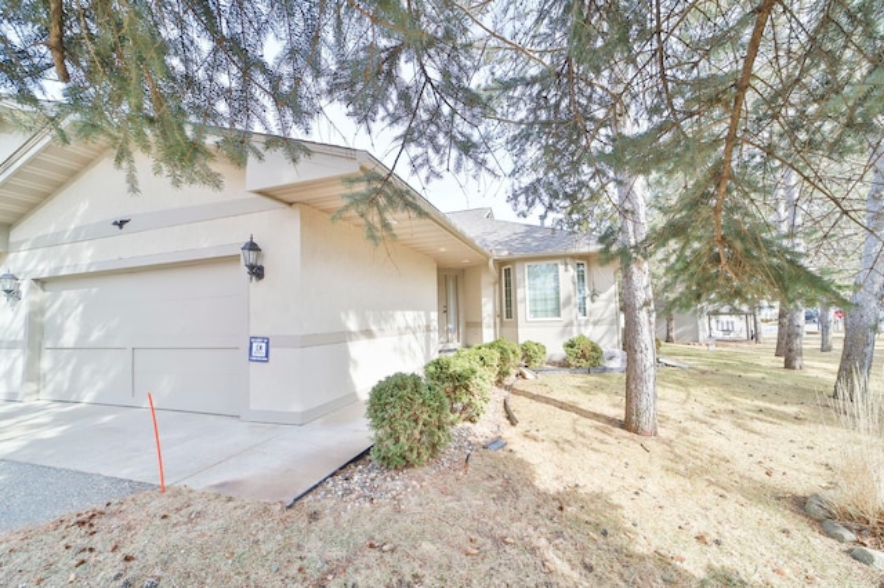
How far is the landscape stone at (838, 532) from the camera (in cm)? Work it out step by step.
Opposite edges: (822, 521), (854, 542)
Real span ≈ 30.8 cm
Apparent span = sqrt((854 - 822)^2 + (542 - 521)^2) = 38 px
Focal length ≈ 360 px
Distance from the camera = focal length * real span / apparent span = 360 * 30.8 / 38 = 291.8 cm
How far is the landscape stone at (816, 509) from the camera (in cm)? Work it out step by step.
Opposite edges: (810, 495), (821, 521)
Real span ≈ 25.5 cm
Apparent span = sqrt((821 - 810)^2 + (521 - 495)^2) = 28 px
Distance from the camera = focal length * real span / apparent span = 360 * 25.5 / 28 = 327.9 cm
